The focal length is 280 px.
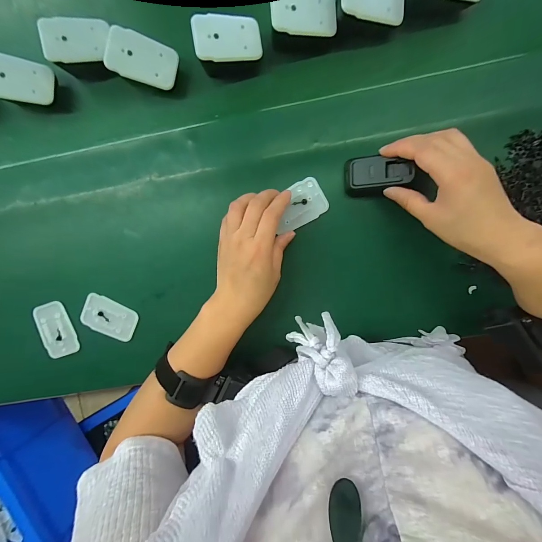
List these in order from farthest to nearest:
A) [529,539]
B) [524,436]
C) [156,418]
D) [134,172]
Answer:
[134,172]
[156,418]
[524,436]
[529,539]

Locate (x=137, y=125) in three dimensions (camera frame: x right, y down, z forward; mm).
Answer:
(-165, -180, 343)

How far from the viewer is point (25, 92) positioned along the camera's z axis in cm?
29.4

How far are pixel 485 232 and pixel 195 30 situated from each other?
327 mm

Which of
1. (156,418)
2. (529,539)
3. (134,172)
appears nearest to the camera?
(529,539)

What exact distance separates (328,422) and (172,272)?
249mm

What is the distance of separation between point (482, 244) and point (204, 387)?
29.6 centimetres

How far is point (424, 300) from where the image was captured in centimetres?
32.6

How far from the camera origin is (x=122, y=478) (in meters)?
0.235

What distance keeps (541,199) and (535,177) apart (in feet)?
0.083

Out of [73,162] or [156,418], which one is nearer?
[156,418]

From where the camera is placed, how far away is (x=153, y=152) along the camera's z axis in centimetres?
31.8

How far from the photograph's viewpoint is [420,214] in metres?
0.273

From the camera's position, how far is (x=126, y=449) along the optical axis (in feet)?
0.846

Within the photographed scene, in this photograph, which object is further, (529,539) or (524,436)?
(524,436)

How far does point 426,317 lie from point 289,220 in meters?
0.197

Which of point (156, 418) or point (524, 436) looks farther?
point (156, 418)

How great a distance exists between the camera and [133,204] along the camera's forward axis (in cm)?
33.0

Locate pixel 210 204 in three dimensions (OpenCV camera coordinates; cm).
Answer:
(-7.2, -7.9, 33.2)

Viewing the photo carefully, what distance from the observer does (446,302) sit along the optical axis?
0.325 m

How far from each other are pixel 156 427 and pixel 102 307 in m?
0.163

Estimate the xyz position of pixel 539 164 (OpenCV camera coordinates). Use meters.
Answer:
(0.289, -0.115, 0.300)

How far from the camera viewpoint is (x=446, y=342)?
12.22 inches
